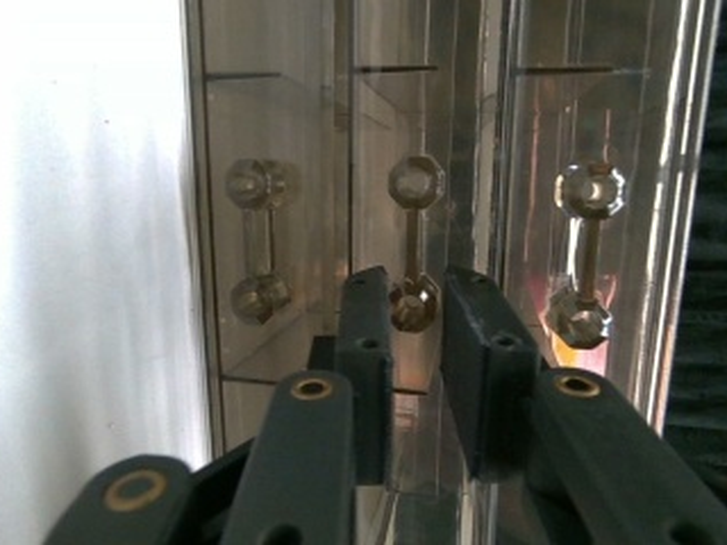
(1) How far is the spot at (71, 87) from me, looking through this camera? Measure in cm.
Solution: roughly 8.1 centimeters
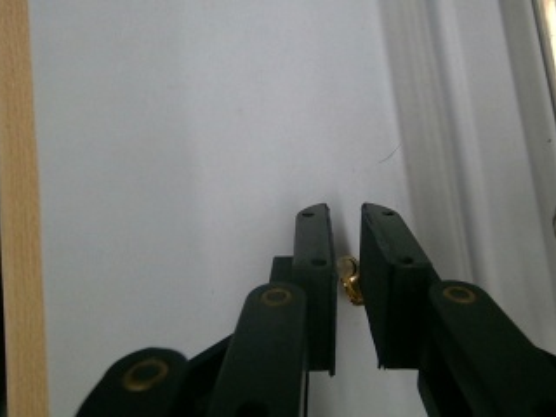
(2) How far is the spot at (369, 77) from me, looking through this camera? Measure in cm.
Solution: roughly 12.1 centimeters
